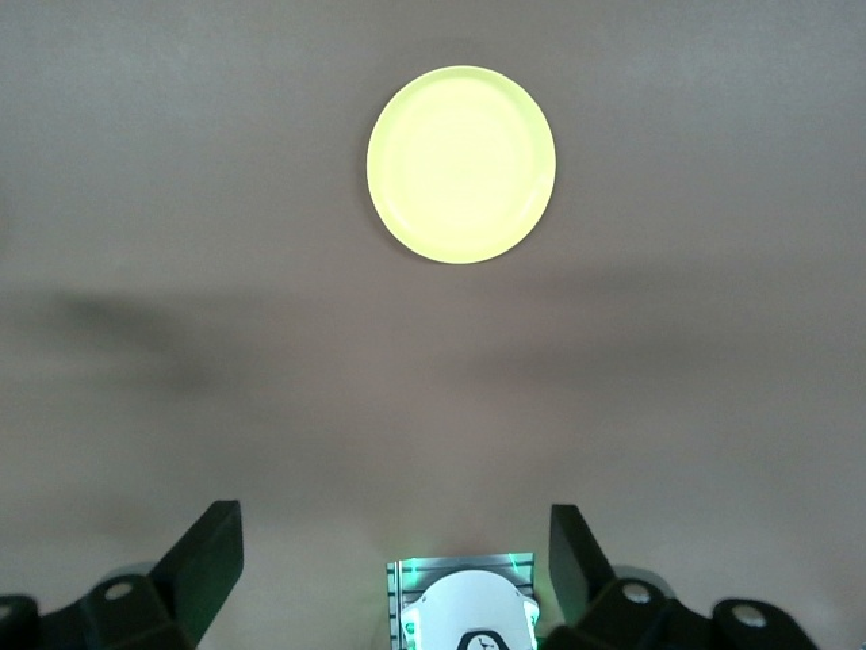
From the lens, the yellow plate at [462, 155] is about 20 in away.
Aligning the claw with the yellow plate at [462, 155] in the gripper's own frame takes 2 in right and 7 in up.
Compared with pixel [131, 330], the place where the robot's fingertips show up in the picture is lower.
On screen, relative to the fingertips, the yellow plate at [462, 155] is higher.
